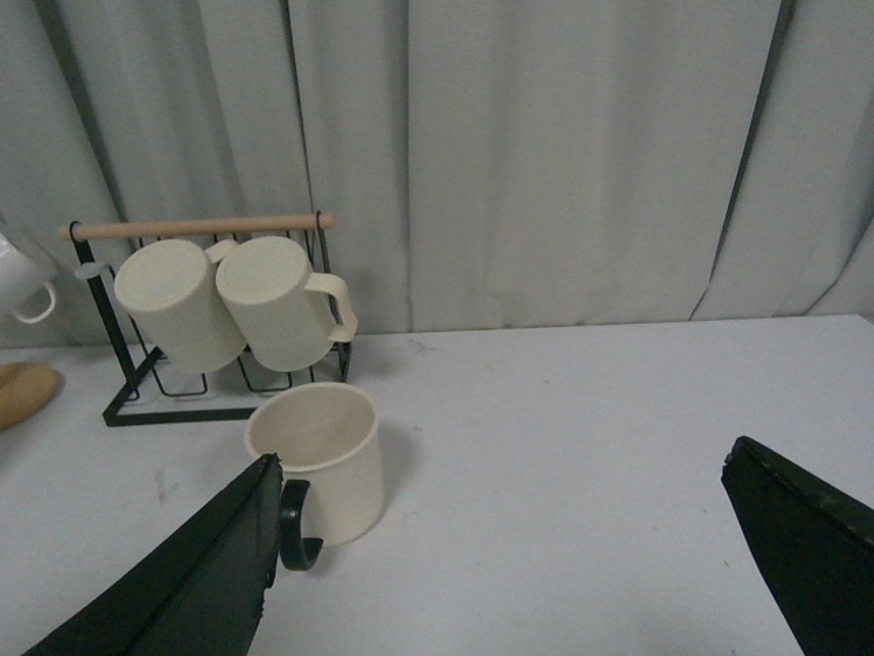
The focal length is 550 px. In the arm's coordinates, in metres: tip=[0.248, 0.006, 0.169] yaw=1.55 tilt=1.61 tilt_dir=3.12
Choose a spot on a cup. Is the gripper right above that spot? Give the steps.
Cup: at (317, 424)
Where the gripper would land: below the picture
Gap right in the picture ≈ -0.111 m
Gap up in the picture ≈ 0.274 m
Picture right, in the arm's axes = (cos(yaw), sin(yaw)) = (cos(1.55), sin(1.55)) = (0.021, 1.000)
Picture up, in the arm's axes = (-sin(yaw), cos(yaw)) = (-1.000, 0.021)
Move = gap right * picture right + gap up * picture up = -0.111 * (0.021, 1.000) + 0.274 * (-1.000, 0.021) = (-0.276, -0.105) m
New position = tip + move = (0.248, 0.006) + (-0.276, -0.105) = (-0.028, -0.099) m
Distance to move = sqrt((-0.276)^2 + (-0.105)^2) = 0.295 m
Lined up (within 0.02 m)? 0.295 >= 0.02, so no
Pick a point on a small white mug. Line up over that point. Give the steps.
Small white mug: at (165, 283)
Where the gripper would land: below the picture
Gap right in the picture ≈ -0.226 m
Gap up in the picture ≈ 0.318 m
Picture right, in the arm's axes = (cos(yaw), sin(yaw)) = (cos(1.55), sin(1.55)) = (0.021, 1.000)
Picture up, in the arm's axes = (-sin(yaw), cos(yaw)) = (-1.000, 0.021)
Move = gap right * picture right + gap up * picture up = -0.226 * (0.021, 1.000) + 0.318 * (-1.000, 0.021) = (-0.323, -0.219) m
New position = tip + move = (0.248, 0.006) + (-0.323, -0.219) = (-0.075, -0.213) m
Distance to move = sqrt((-0.323)^2 + (-0.219)^2) = 0.390 m
Lined up to begin with (within 0.02 m)? 0.390 >= 0.02, so no
